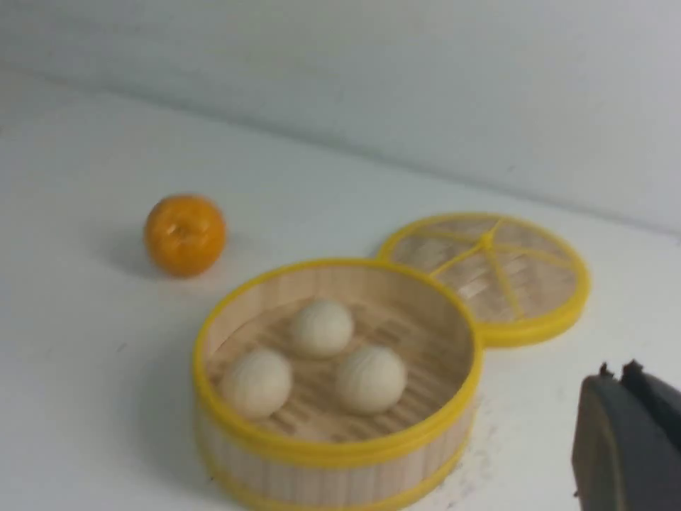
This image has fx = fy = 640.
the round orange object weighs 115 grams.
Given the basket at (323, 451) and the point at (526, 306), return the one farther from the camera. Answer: the point at (526, 306)
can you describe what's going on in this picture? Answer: a round steamer-style basket with yellow trim sits open on a pale surface, with three whitish balls inside. its matching lid lies flat behind it, and a round orange object sits off to the left. part of a dark gripper shows at the lower right edge.
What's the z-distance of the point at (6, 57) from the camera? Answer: ~126 centimetres
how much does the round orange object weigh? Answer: 115 grams
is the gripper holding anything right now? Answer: no, it doesn't look like it's holding or touching anything.
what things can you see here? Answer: a round yellow-trimmed basket, three whitish balls, a matching lid, a round orange object and part of a dark gripper.
